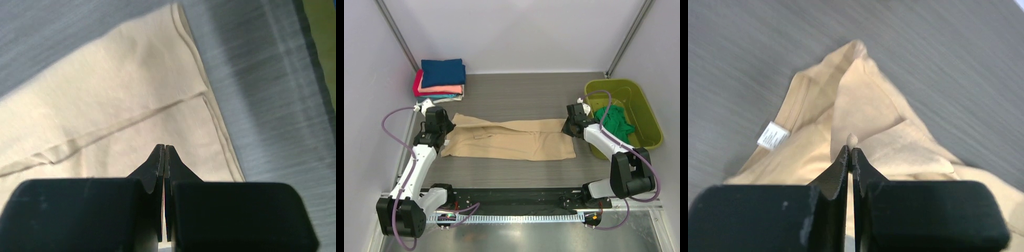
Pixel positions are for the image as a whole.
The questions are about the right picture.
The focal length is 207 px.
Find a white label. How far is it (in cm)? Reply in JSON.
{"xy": [772, 135], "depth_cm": 26.8}
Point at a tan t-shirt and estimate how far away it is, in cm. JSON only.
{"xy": [866, 105], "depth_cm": 30.9}
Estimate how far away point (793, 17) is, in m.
0.277
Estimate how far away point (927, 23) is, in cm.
35.6
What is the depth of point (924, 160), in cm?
32.2
